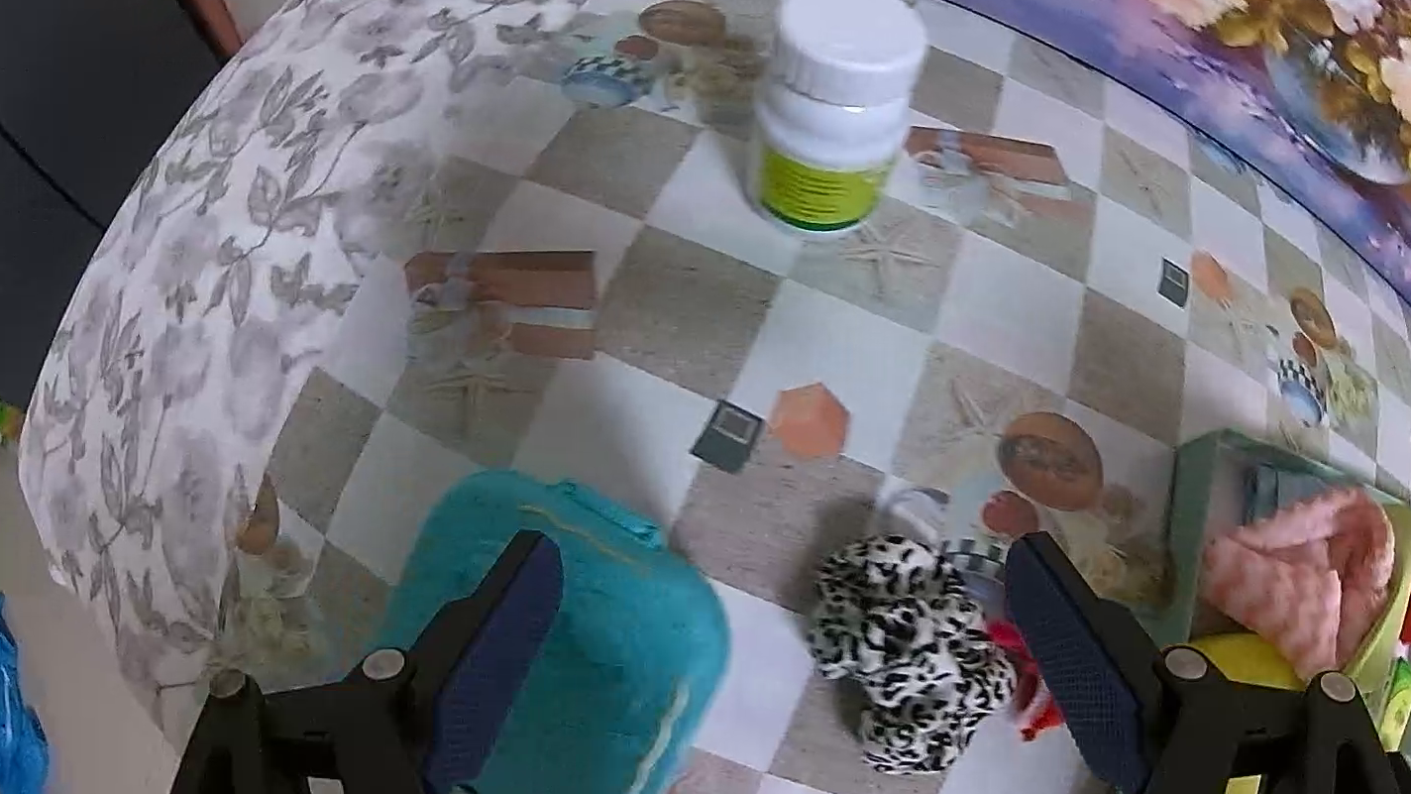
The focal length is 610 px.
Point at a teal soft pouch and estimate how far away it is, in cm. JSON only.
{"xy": [630, 664], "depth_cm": 11.9}
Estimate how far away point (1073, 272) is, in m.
0.27
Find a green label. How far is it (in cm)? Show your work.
Pixel: (817, 199)
Endpoints: (760, 184), (877, 199)
Size in pixels = √((877 - 760)² + (199 - 184)²) = 118 px
Physical size ≈ 4.6 cm
Depth = focal length · physical size / size in pixels = 610 · 4.6 / 118 = 23.8 cm
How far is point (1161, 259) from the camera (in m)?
0.28
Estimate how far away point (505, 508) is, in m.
0.13
